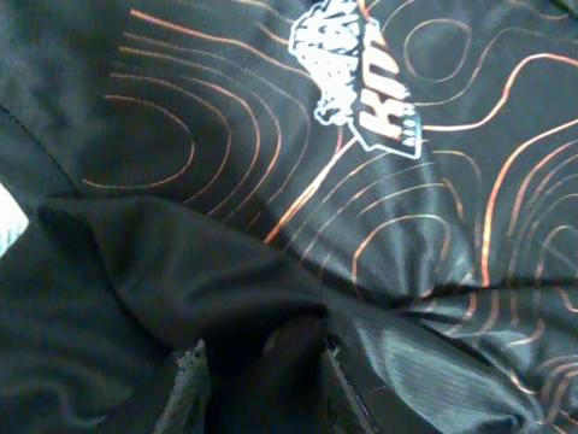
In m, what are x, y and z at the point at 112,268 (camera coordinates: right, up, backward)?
(-0.053, -0.015, -0.113)

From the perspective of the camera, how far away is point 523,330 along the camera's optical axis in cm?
17.3

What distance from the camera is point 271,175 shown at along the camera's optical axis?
0.149 meters

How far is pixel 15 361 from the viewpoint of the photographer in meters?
0.098

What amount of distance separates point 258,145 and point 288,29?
0.053m

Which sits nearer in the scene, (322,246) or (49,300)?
(49,300)

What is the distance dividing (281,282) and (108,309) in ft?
0.171

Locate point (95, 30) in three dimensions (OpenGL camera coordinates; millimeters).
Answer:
(-66, 64, -128)

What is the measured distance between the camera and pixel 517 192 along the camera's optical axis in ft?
0.674

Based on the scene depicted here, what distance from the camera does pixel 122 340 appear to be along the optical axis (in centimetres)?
11.2

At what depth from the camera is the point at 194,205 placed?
13.4cm

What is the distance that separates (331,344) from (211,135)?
3.43 inches

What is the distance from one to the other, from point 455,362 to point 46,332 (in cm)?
13.8

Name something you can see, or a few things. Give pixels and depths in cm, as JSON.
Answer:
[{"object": "chest logo", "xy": [358, 78], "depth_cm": 17.0}]

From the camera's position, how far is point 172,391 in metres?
0.065

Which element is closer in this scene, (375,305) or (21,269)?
(21,269)

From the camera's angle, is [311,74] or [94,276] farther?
[311,74]

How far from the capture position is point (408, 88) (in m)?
0.186
